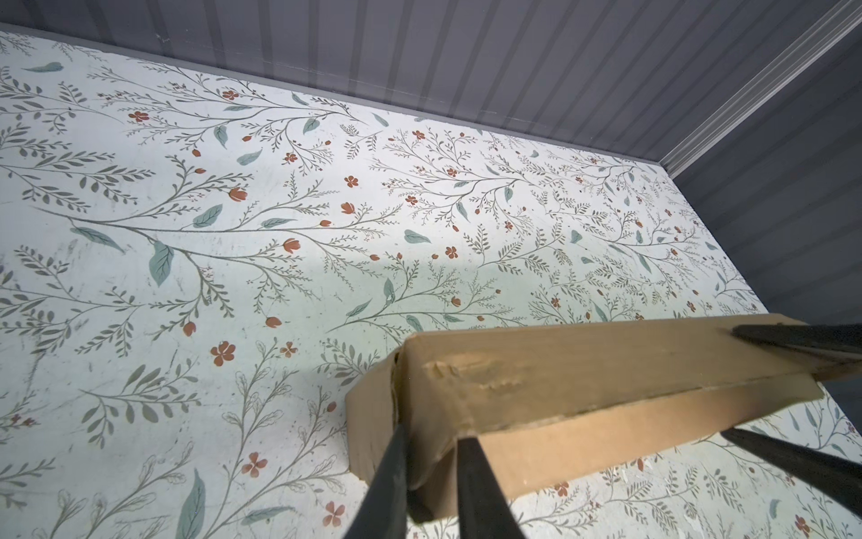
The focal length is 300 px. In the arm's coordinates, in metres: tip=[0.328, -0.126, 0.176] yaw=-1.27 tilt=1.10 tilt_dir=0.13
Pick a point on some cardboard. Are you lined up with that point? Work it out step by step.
Cardboard: at (570, 399)
Spot straight below the gripper: (429, 444)
Offset right in the picture ~ 0.037 m
Offset up in the picture ~ 0.009 m
Picture right, in the arm's axes = (cos(yaw), sin(yaw)) = (cos(-1.27), sin(-1.27)) = (0.296, -0.955)
Picture up, in the arm's axes = (-sin(yaw), cos(yaw)) = (0.955, 0.296)
Move = offset right * picture right + offset up * picture up = 0.037 * (0.296, -0.955) + 0.009 * (0.955, 0.296) = (0.020, -0.033) m
New position = tip + move = (0.328, -0.126) + (0.020, -0.033) = (0.348, -0.159) m
Length of the move = sqrt(0.020**2 + (-0.033)**2) = 0.039 m
Lined up (within 0.02 m)? 0.039 >= 0.02, so no
